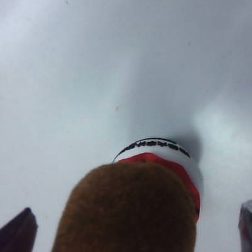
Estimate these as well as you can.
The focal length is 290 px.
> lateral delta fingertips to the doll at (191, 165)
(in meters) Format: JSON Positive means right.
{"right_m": 0.023}
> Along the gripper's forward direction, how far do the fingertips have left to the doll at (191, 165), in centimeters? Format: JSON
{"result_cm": 6.2}
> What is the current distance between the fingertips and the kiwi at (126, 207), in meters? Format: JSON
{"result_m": 0.006}
